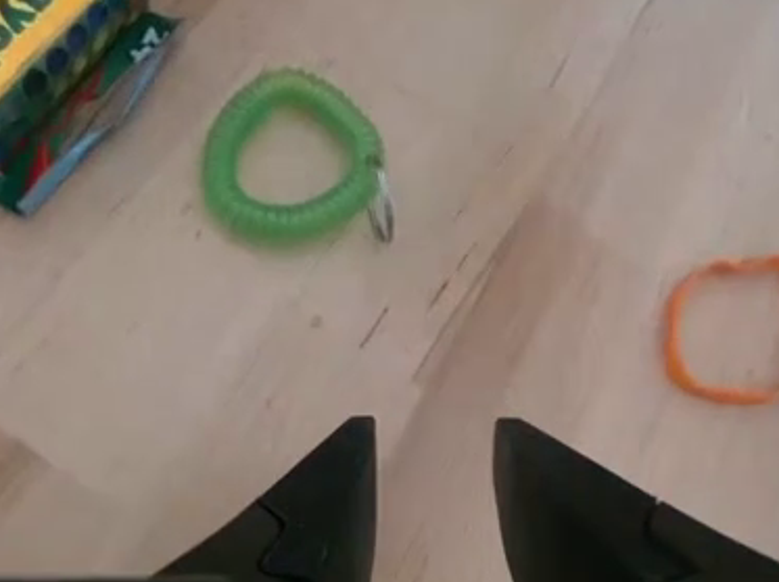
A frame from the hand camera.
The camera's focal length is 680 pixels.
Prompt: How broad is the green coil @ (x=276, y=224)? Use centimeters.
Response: 4.9 cm.

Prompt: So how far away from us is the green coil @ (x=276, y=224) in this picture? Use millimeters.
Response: 180 mm.

